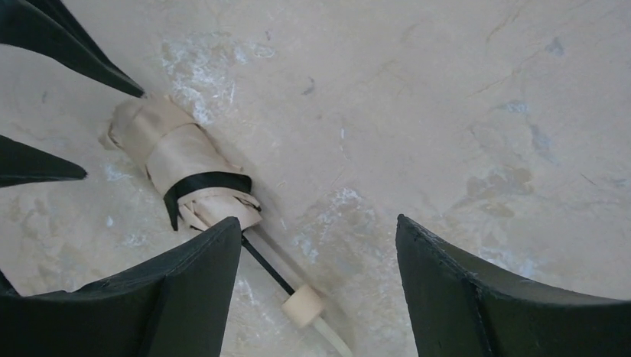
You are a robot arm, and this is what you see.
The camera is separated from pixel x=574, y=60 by 0.303 metres.
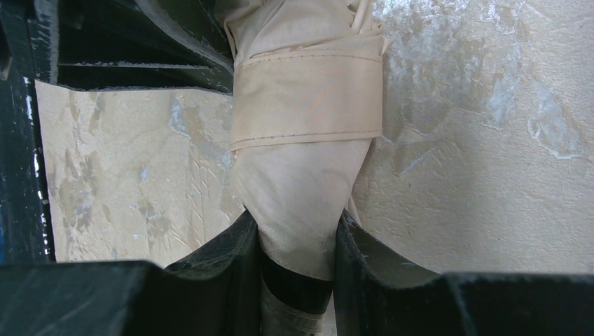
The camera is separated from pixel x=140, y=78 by 0.119 metres.
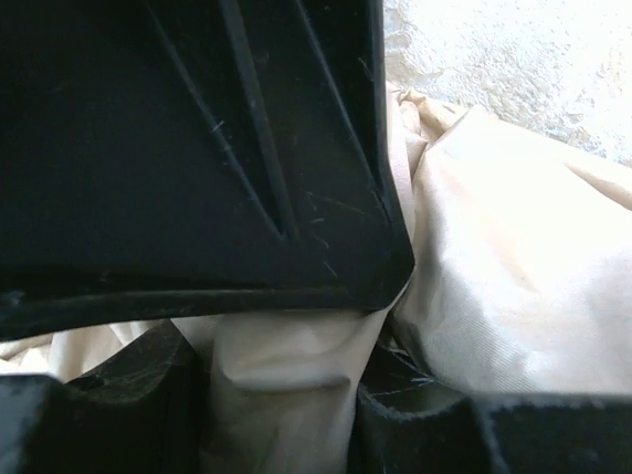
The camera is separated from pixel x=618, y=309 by 0.108 metres.
